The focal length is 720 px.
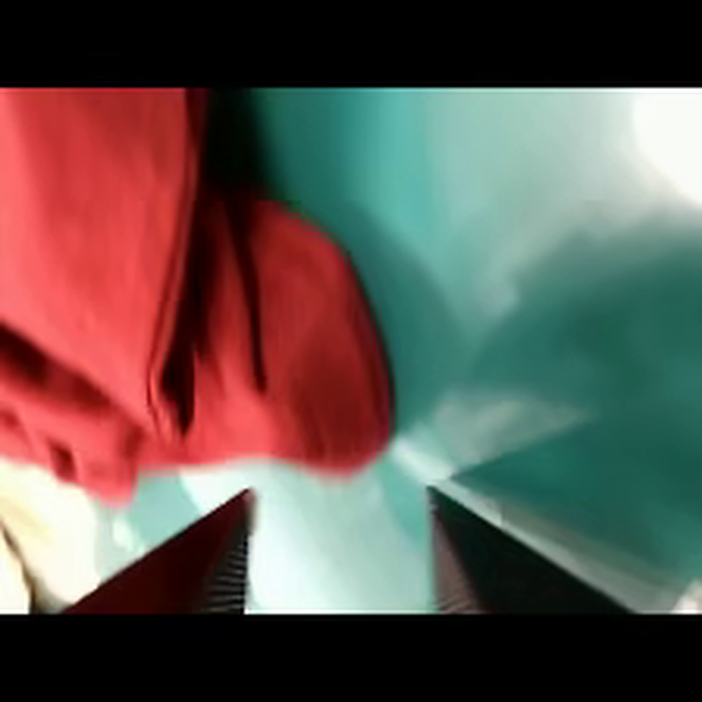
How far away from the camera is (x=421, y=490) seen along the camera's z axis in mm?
202

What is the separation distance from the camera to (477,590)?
149 mm

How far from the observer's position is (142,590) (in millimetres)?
135

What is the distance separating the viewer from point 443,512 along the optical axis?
177 millimetres

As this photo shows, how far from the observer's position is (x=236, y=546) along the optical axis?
0.171 m

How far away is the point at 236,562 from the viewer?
0.173m

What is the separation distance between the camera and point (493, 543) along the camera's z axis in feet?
0.507

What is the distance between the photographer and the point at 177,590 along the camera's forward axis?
13.6 centimetres

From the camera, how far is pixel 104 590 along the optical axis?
0.136m
